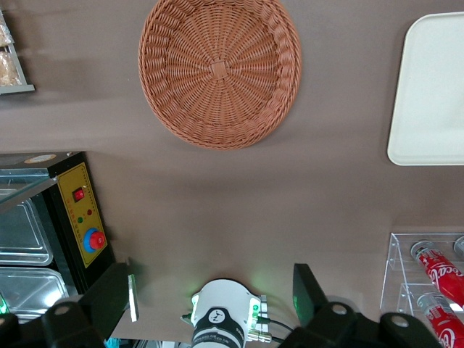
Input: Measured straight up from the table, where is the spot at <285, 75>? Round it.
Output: 3 cm
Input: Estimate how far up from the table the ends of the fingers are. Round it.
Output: 45 cm
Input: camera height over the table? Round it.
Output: 58 cm
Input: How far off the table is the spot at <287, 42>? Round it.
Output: 4 cm
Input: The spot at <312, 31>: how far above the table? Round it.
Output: 0 cm
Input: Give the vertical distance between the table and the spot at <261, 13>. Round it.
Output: 2 cm
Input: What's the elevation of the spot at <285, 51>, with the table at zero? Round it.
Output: 3 cm
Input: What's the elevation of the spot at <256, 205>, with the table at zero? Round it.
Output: 0 cm
